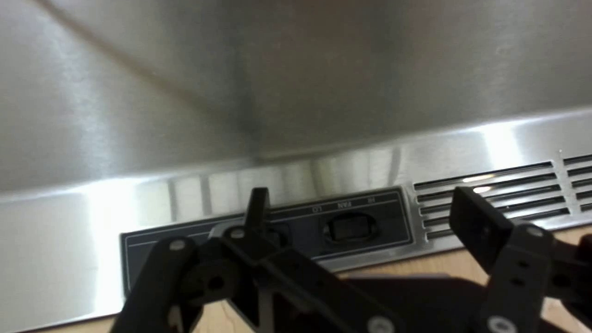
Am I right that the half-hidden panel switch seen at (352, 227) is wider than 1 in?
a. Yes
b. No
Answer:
b. No
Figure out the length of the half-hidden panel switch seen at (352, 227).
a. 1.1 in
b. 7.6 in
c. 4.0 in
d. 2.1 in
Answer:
a. 1.1 in
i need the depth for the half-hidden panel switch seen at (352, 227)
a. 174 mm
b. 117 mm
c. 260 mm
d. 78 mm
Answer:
a. 174 mm
